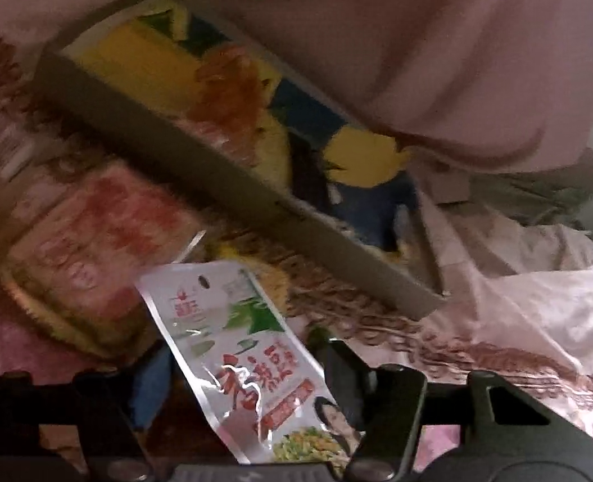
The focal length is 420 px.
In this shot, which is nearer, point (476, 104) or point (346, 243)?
point (346, 243)

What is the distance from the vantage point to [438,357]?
0.350m

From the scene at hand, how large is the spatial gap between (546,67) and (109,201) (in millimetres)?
541

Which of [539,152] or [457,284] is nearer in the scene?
[457,284]

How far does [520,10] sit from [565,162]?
0.840 ft

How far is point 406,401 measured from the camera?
8.3 centimetres

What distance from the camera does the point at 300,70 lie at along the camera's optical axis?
1.626 ft

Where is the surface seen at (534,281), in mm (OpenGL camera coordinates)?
(327, -53, -500)

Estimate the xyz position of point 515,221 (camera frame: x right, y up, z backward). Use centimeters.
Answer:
(38.1, 3.4, -65.2)

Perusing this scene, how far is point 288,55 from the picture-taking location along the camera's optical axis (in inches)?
19.17

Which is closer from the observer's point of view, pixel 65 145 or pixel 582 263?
pixel 65 145

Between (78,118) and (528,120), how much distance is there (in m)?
0.533

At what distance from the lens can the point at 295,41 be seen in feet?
1.572

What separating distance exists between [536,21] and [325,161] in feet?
1.127

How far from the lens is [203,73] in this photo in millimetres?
325

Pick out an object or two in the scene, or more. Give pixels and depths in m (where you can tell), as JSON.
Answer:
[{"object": "red-and-yellow packet", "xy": [100, 252], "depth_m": 0.182}, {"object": "silver pickled-bean pouch", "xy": [247, 365]}]

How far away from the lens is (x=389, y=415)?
0.255 ft

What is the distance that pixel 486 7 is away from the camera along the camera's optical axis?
16.06 inches
